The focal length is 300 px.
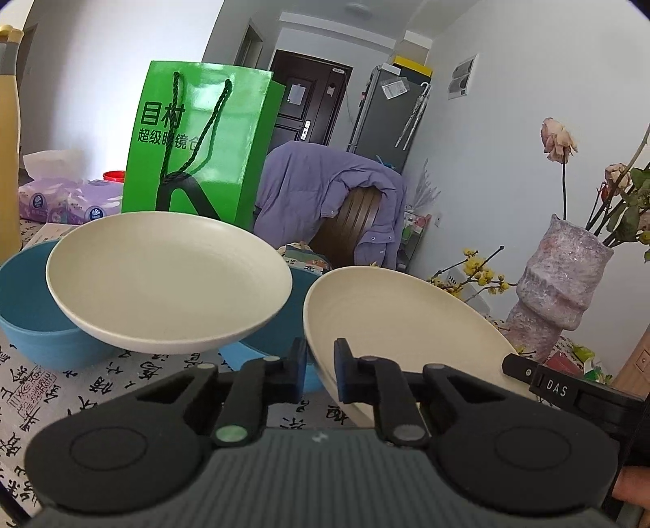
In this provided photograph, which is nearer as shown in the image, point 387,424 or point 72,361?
point 387,424

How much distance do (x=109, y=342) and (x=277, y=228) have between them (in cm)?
85.0

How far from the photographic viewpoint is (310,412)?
0.782ft

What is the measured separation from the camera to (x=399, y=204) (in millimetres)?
971

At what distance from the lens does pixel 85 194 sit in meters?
0.353

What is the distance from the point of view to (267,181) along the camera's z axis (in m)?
0.947

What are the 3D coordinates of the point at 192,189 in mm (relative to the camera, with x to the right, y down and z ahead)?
(-152, -95, 327)

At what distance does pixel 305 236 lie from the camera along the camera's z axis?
0.986 meters

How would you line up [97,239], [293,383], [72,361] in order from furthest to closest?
[97,239] → [72,361] → [293,383]

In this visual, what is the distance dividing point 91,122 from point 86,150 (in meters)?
0.282

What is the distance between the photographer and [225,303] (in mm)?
221

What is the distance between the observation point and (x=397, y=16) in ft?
7.983

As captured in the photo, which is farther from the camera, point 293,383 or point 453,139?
point 453,139

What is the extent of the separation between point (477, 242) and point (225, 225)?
126.2 centimetres

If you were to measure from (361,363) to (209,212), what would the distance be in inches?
11.65

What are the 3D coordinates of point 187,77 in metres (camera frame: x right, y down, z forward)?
(-0.154, -0.222, 0.273)

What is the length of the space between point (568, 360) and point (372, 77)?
2.795 m

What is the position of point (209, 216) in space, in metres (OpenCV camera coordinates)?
(-0.134, -0.065, 0.340)

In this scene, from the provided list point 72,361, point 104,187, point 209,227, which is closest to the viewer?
point 72,361

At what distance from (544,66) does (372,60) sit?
3.577 metres

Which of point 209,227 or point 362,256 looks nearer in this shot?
point 209,227

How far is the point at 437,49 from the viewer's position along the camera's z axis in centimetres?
230.3

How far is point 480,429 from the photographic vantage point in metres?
0.054
